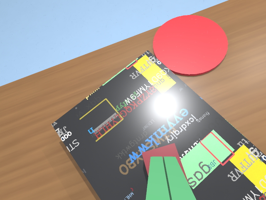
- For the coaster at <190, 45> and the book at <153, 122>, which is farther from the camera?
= coaster
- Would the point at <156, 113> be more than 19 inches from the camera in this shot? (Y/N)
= N
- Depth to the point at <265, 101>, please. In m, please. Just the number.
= 0.231
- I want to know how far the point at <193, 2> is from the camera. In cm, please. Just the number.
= 142.8
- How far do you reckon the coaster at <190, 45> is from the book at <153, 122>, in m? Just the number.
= 0.124
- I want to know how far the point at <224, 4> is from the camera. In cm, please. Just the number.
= 29.2
